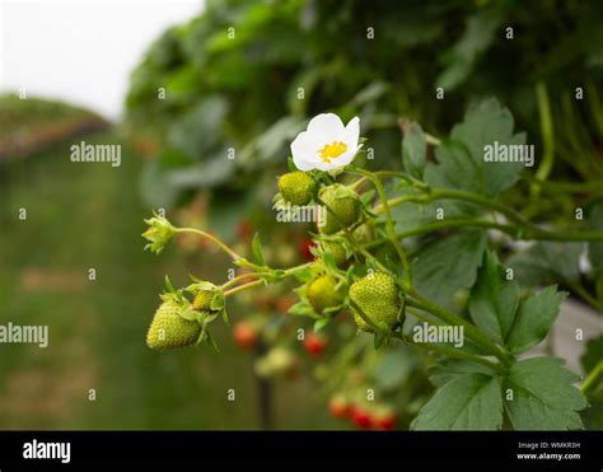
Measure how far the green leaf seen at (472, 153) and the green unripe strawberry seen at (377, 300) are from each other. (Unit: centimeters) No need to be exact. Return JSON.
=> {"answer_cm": 15}
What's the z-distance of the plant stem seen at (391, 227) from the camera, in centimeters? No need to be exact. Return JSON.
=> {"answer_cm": 52}
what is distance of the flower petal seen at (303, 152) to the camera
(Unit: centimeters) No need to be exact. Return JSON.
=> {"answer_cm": 48}
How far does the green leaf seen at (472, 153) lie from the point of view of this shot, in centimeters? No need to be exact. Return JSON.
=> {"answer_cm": 60}
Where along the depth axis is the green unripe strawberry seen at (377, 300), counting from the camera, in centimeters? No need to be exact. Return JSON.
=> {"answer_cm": 48}
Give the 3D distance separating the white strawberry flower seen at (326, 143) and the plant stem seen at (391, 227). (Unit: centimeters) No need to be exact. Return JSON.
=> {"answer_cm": 5}
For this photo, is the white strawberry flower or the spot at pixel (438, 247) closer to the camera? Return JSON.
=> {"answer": "white strawberry flower"}
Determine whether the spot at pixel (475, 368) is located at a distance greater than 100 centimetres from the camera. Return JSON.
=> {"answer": false}
